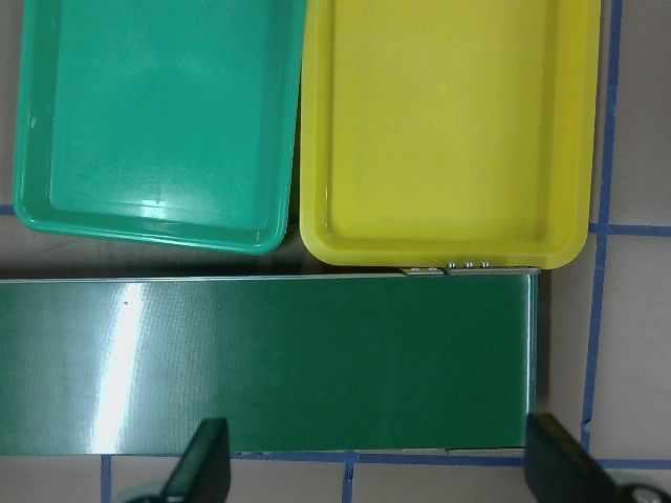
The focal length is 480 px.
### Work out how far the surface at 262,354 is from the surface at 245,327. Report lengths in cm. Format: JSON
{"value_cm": 2.7}

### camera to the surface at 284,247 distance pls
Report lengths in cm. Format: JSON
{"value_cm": 47.4}

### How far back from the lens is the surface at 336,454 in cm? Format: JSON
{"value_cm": 48.8}

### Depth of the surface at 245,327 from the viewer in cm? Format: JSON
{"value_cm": 40.7}

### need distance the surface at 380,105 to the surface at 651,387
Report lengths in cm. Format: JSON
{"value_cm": 39.2}

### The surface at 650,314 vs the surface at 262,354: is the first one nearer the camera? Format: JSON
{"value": false}

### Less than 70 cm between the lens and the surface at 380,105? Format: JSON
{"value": true}

